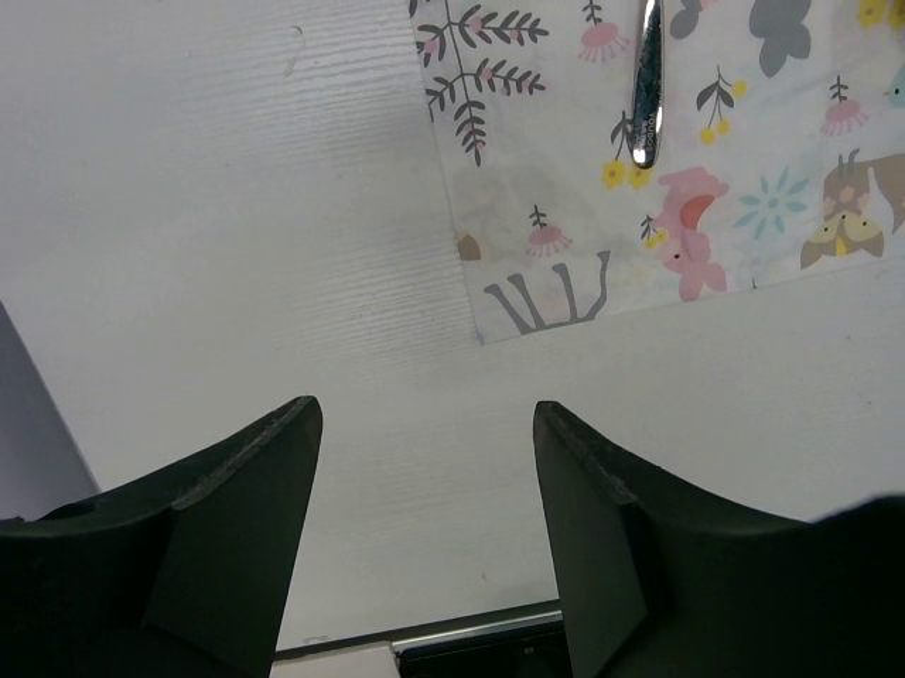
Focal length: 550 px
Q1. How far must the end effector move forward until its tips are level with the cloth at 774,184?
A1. Looks like 17.6 centimetres.

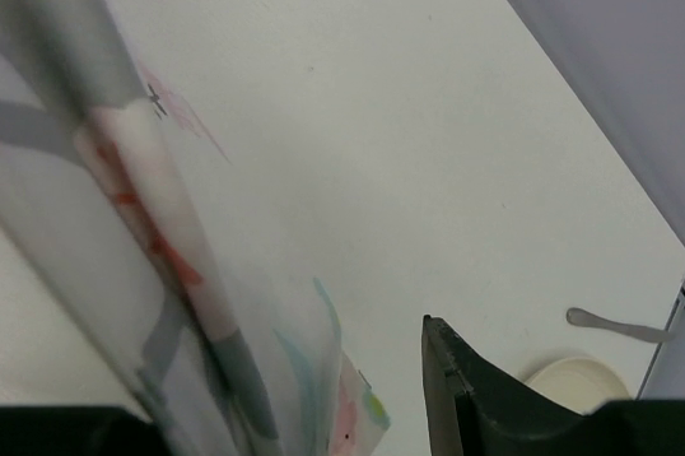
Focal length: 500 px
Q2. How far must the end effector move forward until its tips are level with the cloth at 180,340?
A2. Looks like 7.6 centimetres.

